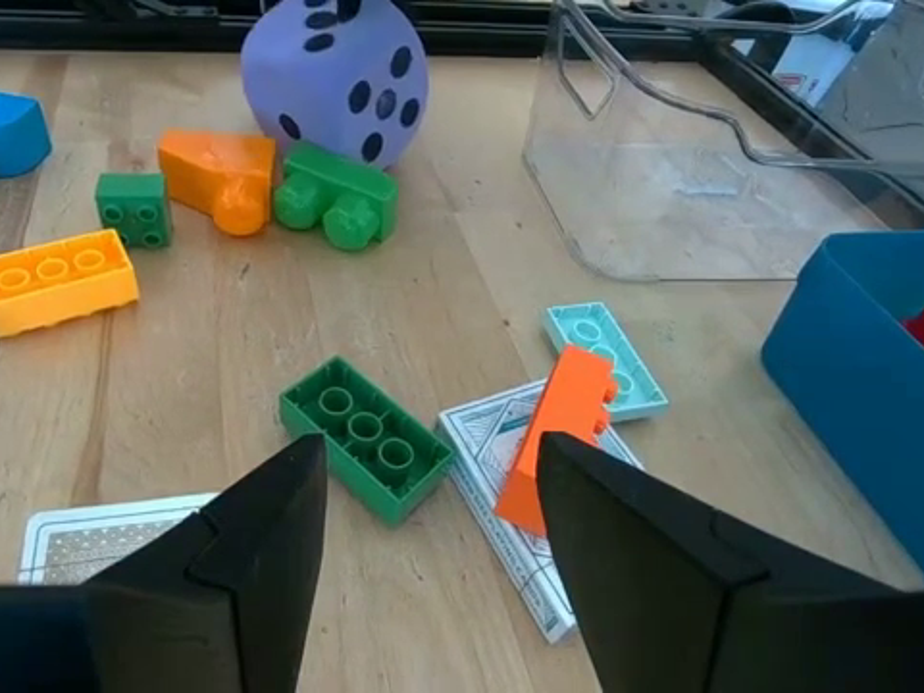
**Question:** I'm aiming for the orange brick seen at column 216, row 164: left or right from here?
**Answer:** left

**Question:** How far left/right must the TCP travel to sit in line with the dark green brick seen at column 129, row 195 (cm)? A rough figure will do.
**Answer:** 13 cm to the left

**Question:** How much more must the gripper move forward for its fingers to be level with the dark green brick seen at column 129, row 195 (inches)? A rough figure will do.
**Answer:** 8 in

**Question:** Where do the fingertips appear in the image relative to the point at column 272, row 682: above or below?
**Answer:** above

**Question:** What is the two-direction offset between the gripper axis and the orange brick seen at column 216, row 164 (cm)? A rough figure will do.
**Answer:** 9 cm to the left; 3 cm up

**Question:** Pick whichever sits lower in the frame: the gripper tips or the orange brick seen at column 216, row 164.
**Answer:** the gripper tips

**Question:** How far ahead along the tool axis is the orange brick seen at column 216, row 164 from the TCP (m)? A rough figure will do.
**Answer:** 0.24 m

